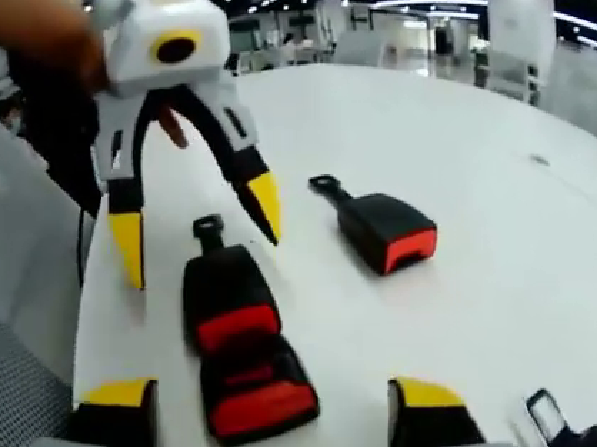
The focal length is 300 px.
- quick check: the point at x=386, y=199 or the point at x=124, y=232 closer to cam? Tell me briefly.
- the point at x=124, y=232
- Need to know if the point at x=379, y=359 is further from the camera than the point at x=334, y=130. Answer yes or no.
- No.
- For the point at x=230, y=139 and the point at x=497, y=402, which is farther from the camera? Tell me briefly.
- The point at x=230, y=139 sits farther back.
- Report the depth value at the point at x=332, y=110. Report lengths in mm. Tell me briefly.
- The depth is 594 millimetres.
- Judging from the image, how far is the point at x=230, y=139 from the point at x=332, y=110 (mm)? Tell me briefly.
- The distance is about 452 millimetres.
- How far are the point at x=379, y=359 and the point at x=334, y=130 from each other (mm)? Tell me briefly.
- Best guess: 397 millimetres.
